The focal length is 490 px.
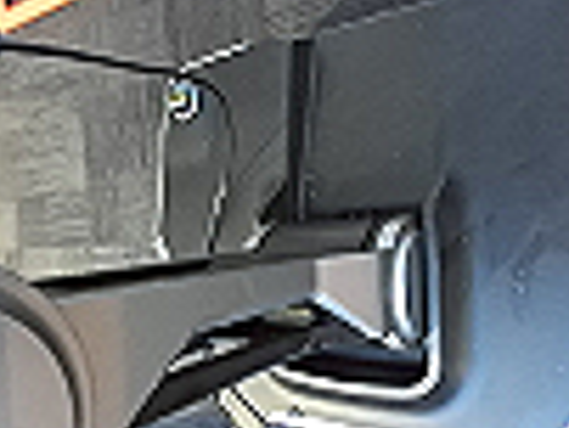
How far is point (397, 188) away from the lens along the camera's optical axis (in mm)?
583

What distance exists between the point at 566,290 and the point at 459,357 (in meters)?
0.122

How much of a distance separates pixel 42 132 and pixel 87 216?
299 mm

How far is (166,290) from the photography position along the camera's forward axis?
26.2cm

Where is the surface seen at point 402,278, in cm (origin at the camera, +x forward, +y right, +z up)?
(44.2, 10.9, -5.9)

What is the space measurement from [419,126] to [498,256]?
187mm

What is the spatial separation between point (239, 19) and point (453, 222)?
695 mm

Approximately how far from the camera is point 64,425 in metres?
0.194

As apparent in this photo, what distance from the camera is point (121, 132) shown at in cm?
122.0

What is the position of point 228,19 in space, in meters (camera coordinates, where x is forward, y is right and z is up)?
(1.024, -0.112, 0.393)

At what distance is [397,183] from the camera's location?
584 millimetres

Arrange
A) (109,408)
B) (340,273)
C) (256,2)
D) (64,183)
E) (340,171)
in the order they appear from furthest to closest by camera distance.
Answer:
(64,183) > (256,2) > (340,171) > (340,273) > (109,408)

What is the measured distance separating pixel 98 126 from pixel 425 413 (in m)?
1.074

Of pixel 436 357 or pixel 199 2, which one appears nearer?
pixel 436 357

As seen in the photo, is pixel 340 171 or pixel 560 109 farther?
pixel 340 171

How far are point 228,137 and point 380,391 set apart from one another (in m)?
0.395

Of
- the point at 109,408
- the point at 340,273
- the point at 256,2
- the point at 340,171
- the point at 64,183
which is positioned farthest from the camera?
the point at 64,183

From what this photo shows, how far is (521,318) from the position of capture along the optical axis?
456 millimetres

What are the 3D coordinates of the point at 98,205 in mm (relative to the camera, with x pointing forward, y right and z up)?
(1284, -470, 20)

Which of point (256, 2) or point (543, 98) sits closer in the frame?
point (543, 98)

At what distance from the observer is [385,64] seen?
606mm

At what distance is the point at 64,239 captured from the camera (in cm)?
137.3

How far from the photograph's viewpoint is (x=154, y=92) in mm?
1147
